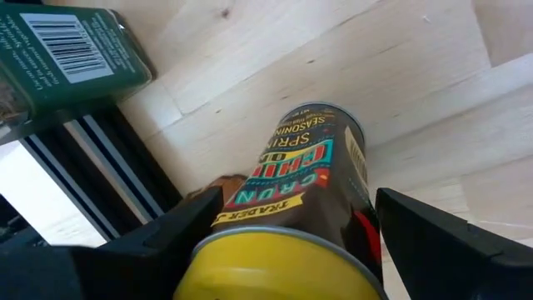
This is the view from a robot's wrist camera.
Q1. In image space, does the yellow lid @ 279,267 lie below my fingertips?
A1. Yes.

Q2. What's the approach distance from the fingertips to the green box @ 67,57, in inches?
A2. 0.8 in.

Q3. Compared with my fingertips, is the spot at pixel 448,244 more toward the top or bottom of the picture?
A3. Bottom.

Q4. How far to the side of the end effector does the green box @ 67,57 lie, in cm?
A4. 9.3 cm left.

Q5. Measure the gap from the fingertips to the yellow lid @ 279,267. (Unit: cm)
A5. 5.6 cm.

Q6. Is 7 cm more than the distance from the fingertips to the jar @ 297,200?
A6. Yes.

